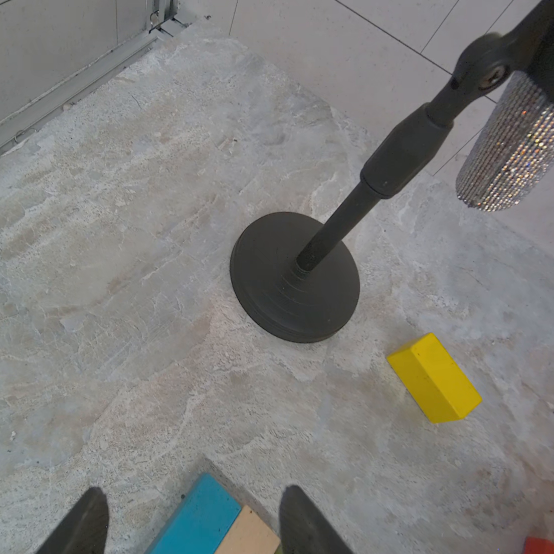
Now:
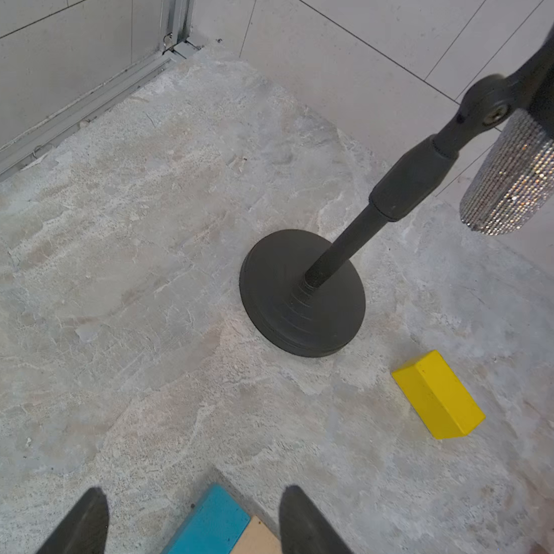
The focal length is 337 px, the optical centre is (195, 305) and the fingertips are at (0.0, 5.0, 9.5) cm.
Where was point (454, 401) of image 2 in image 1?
[450, 385]
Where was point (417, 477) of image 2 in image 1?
[412, 462]
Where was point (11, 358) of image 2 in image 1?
out of view
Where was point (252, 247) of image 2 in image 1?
[243, 231]
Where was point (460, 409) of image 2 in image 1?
[457, 393]
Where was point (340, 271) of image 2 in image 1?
[333, 253]
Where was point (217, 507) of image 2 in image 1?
[208, 497]
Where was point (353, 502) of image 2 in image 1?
[347, 489]
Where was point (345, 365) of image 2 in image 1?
[339, 350]
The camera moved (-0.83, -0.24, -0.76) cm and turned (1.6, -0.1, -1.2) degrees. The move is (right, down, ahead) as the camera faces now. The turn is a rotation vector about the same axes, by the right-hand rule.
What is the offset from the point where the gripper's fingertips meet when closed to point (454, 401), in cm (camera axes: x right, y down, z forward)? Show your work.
Same point in image 1: (450, 385)
Lens distortion: small
Without the rotation = (450, 385) rotated by (-1.6, 0.1, 1.2) degrees = (451, 401)
Shift in x = 451 - 454 = -3 px, too small to triangulate
Estimated depth ≈ 25.3 cm
Right of the camera ≈ 19.5 cm
Down from the camera ≈ 6.7 cm
From the fingertips = (right, down, depth) - fingertips = (19.5, 6.7, 25.3) - (0.0, 5.0, 9.5) = (19.5, 1.7, 15.8) cm
Would closing now pinch that exact spot? no
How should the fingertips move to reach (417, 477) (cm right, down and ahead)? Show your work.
Same point in image 1: (412, 462)
Lens distortion: small
Without the rotation = (412, 462) rotated by (-1.6, 0.1, 1.2) degrees = (412, 478)
Shift in x = 412 - 417 = -5 px, too small to triangulate
Estimated depth ≈ 25.2 cm
Right of the camera ≈ 16.7 cm
Down from the camera ≈ 12.0 cm
From the fingertips = (right, down, depth) - fingertips = (16.7, 12.0, 25.2) - (0.0, 5.0, 9.5) = (16.7, 7.0, 15.7) cm
Would closing now pinch that exact spot? no
